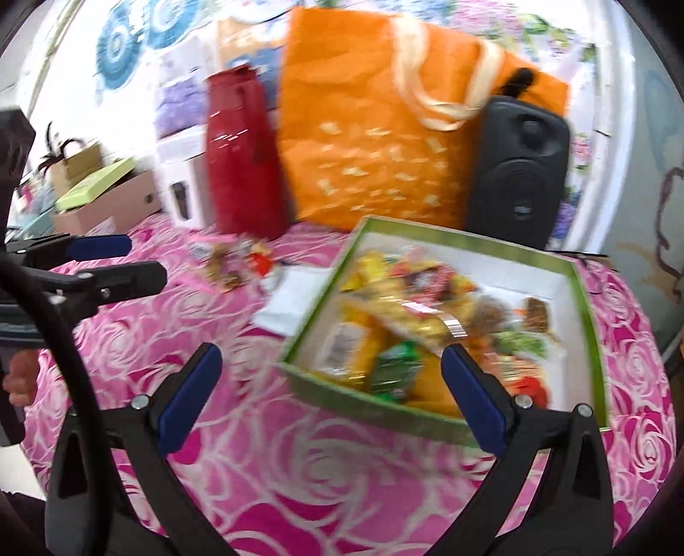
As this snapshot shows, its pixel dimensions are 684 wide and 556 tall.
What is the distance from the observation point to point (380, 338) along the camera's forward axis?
212mm

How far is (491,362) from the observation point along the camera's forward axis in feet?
0.60

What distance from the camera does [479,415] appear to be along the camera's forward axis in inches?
2.73

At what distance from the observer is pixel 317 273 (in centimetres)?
29.9

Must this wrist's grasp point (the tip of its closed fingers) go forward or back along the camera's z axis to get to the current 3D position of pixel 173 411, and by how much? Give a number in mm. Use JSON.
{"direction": "back", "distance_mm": 67}

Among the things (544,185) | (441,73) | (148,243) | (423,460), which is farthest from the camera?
(148,243)

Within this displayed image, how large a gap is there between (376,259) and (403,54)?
0.25m

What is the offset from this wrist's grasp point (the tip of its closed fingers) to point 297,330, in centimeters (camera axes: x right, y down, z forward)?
(-2.6, 0.9, 6.5)

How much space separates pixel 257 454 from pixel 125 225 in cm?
61.8

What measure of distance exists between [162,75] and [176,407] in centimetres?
64.2

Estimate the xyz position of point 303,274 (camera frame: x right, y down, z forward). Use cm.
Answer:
(-3.1, 0.5, 29.6)

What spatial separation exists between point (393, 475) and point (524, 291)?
0.27m

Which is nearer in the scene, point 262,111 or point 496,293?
point 496,293

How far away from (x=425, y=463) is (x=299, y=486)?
100 millimetres

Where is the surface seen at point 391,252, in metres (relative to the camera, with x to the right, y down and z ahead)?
(0.075, -0.022, 0.317)

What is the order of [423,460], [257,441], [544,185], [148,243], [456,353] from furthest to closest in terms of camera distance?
[148,243] → [544,185] → [257,441] → [423,460] → [456,353]

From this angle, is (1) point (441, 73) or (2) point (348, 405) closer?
(2) point (348, 405)

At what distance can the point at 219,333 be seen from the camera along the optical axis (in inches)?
10.71

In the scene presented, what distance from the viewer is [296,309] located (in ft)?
0.88

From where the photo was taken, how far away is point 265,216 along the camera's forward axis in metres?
0.41

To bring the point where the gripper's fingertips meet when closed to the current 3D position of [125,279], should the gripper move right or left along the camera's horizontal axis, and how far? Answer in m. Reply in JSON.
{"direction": "left", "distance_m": 0.096}

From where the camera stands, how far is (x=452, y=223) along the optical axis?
383mm

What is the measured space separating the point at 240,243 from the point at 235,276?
0.158ft

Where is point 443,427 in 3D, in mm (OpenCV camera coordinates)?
(75, 104, 141)

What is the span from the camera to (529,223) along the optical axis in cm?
23.6

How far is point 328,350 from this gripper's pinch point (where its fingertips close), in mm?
83

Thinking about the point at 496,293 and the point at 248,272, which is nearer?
the point at 496,293
